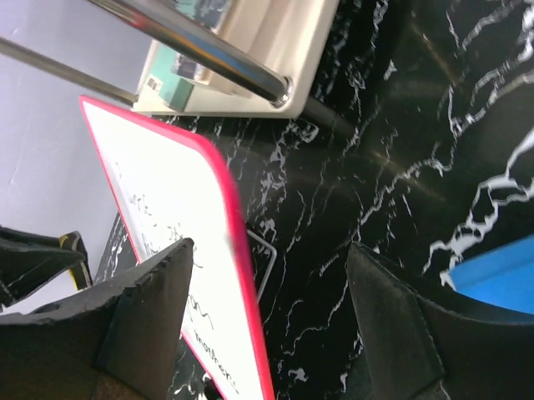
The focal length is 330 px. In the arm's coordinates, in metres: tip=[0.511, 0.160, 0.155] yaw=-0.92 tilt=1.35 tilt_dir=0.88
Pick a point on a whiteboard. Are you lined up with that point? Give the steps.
Whiteboard: pixel (173, 187)
Going straight down, the gripper lands at: (266, 246)
Gap right in the picture ≈ -0.062 m
Gap up in the picture ≈ 0.045 m
Picture right, in the arm's axes = (cos(yaw), sin(yaw)) = (cos(-0.92), sin(-0.92)) = (0.606, -0.796)
Picture up, in the arm's axes = (-sin(yaw), cos(yaw)) = (0.796, 0.606)
Move = gap right × picture right + gap up × picture up = -0.062 × (0.606, -0.796) + 0.045 × (0.796, 0.606) = (-0.002, 0.077) m
Goal = tip + move = (0.511, 0.160) + (-0.002, 0.077) = (0.509, 0.237) m
Length of the move = √((-0.002)² + 0.077²) = 0.077 m
Lined up (within 0.02 m)? 0.077 ≥ 0.02, so no
